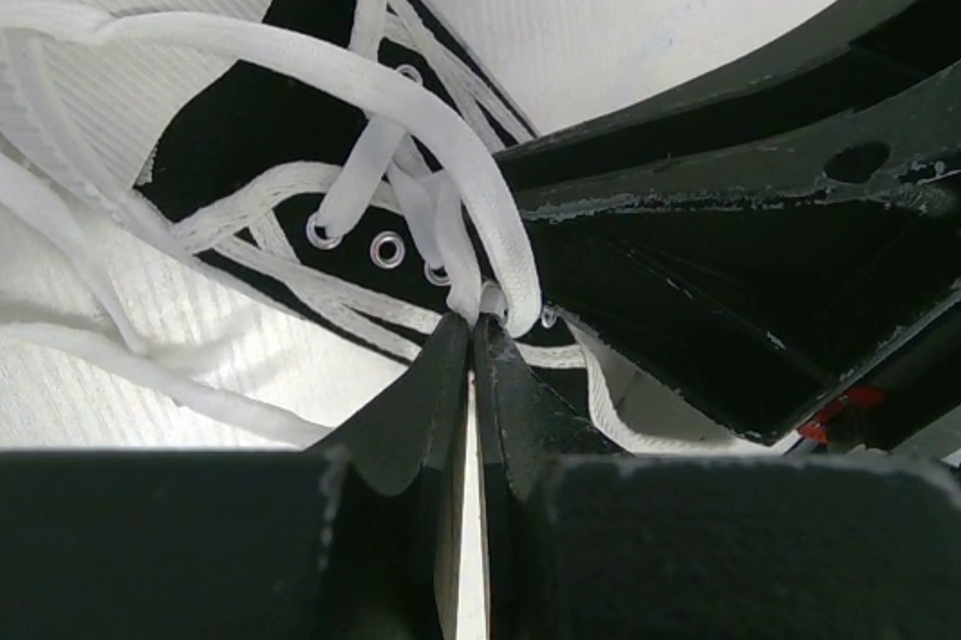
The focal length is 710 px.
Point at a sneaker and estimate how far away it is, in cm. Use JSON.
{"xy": [282, 187], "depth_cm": 15.4}
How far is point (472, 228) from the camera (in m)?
0.151
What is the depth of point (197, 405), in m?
0.204
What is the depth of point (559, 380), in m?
0.188
